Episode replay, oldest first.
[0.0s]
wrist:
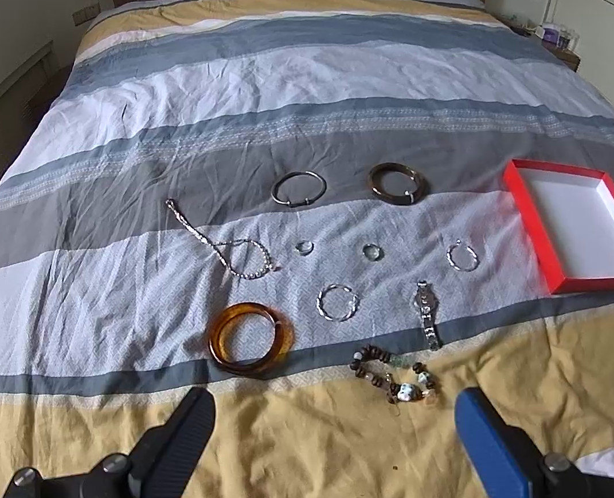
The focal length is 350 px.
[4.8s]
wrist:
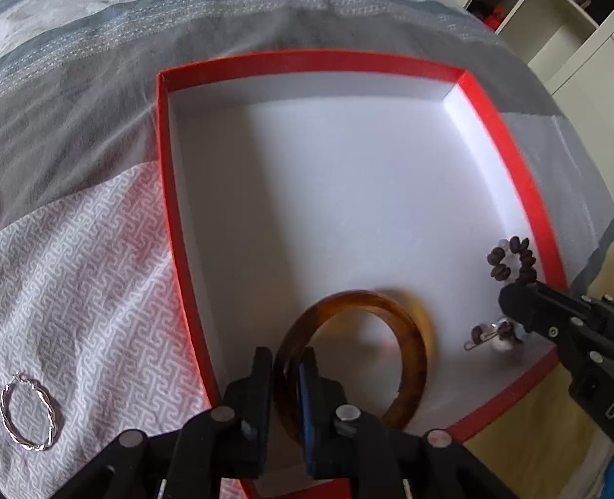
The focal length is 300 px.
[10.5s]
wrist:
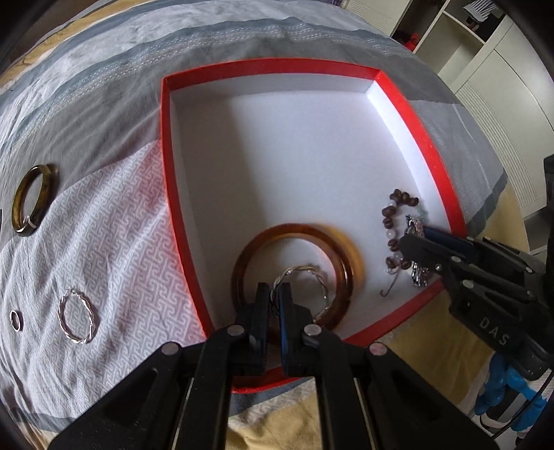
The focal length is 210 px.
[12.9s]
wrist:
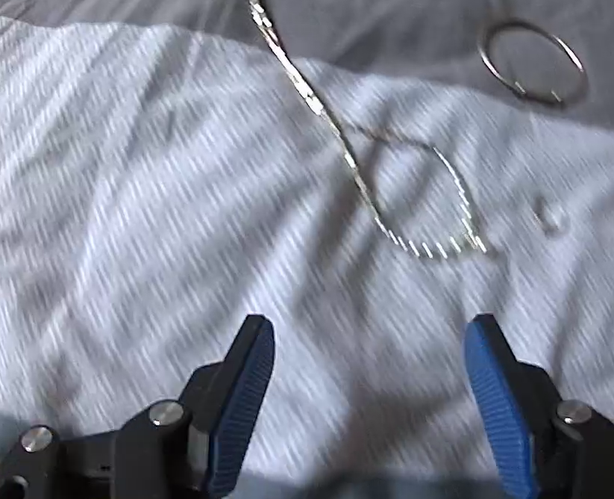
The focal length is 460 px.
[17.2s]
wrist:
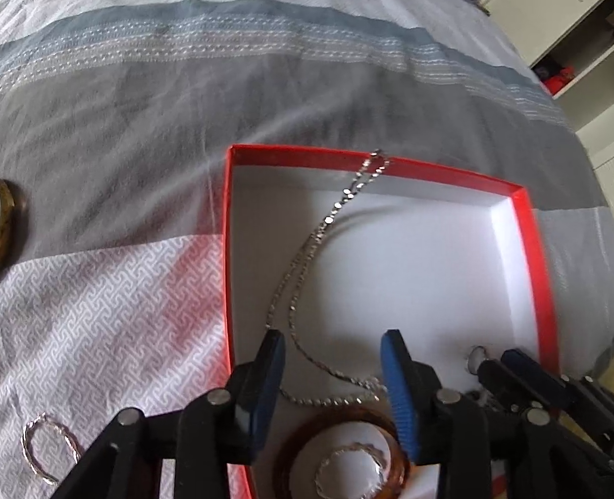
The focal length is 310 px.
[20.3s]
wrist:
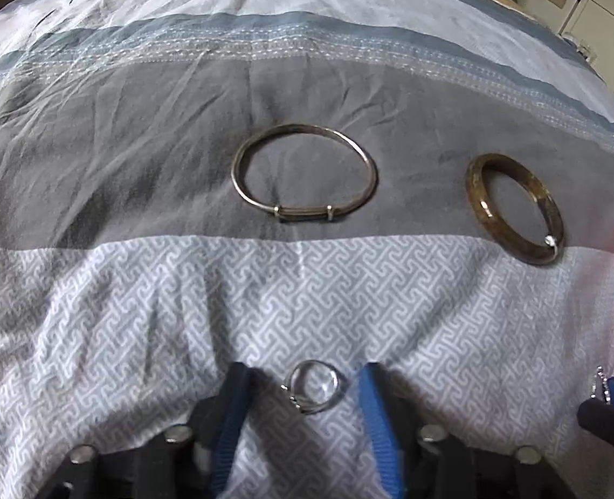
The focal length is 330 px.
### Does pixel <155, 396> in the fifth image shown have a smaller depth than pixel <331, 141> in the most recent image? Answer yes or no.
Yes.

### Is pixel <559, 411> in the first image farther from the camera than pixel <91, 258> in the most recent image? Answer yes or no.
Yes.

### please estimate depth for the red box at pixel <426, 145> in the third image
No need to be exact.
Approximately 14 centimetres.

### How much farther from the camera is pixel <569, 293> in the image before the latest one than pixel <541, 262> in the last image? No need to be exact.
8 centimetres.

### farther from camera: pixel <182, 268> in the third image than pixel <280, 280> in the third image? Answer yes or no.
No.

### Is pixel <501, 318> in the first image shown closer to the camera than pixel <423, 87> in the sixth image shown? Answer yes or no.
No.

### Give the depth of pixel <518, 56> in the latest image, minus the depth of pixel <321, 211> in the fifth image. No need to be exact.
19 centimetres.

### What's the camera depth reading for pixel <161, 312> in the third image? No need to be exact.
Approximately 11 centimetres.

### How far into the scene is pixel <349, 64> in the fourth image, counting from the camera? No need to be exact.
Approximately 21 centimetres.

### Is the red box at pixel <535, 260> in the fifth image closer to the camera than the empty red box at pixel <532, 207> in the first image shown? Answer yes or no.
Yes.

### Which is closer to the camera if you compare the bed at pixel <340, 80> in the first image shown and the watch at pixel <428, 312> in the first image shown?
The watch.

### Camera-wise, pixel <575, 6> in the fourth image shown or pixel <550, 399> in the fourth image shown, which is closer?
Pixel <550, 399> in the fourth image shown.

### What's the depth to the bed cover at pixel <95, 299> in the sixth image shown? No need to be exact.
Approximately 11 centimetres.

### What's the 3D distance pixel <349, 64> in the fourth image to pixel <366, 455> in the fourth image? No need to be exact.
Approximately 17 centimetres.

